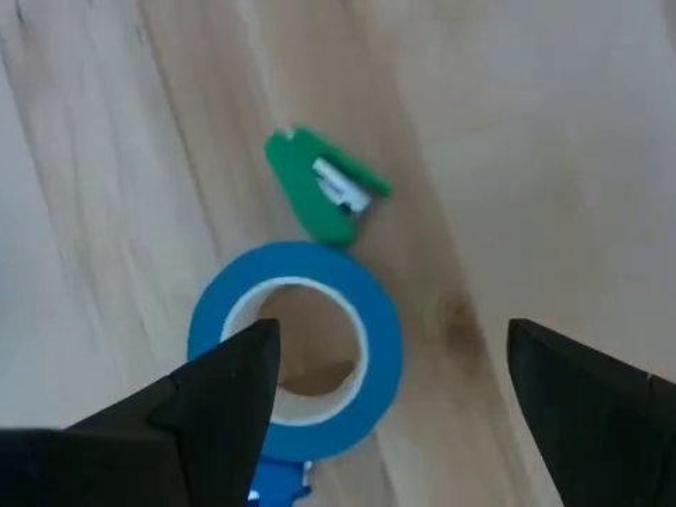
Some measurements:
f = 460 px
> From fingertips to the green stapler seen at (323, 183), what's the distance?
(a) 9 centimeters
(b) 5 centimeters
b
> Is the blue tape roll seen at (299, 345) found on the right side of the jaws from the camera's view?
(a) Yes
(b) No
b
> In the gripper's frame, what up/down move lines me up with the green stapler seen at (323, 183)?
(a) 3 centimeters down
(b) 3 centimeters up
b
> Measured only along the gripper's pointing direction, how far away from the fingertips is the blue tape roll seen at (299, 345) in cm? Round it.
4 centimeters
